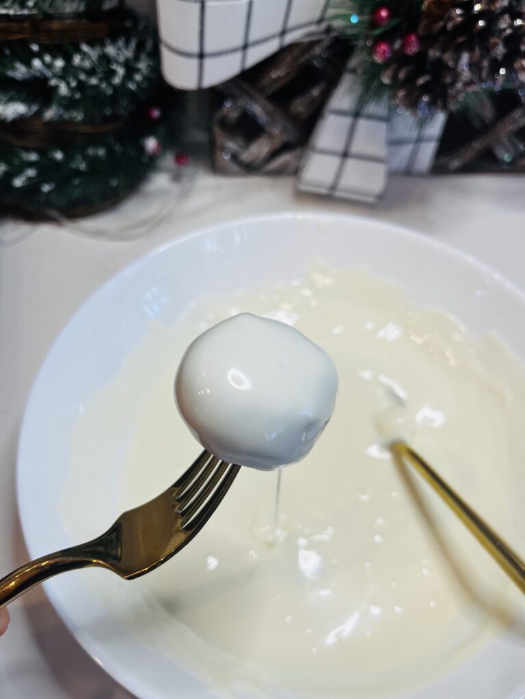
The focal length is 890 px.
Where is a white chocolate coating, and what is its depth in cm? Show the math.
Pixel: (256, 391)
Endpoints: (180, 363), (329, 418)
Span in pixels = √((329 − 180)² + (418 − 363)²) = 159 px
Real span ≈ 3.8 cm
Distance from the camera = focal length × real span / span in pixels = 890 × 3.8 / 159 = 21.3 cm
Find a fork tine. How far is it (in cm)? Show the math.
Pixel: (212, 500)
Endpoints: (191, 530), (238, 465)
Span in pixels = √((238 − 191)² + (530 − 465)²) = 80 px
Real span ≈ 2.0 cm
Distance from the camera = focal length × real span / span in pixels = 890 × 2.0 / 80 = 22.2 cm
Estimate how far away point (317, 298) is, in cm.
30.6
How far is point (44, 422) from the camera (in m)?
0.254
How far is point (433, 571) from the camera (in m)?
0.251
